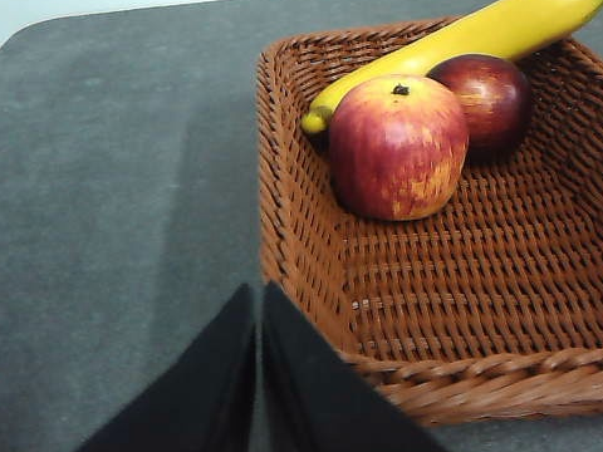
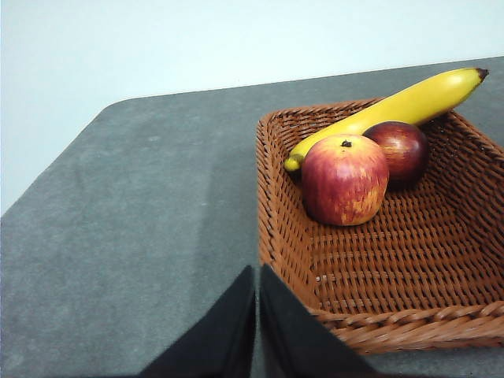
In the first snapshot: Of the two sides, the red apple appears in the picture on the right.
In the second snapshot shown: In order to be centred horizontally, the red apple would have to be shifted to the left.
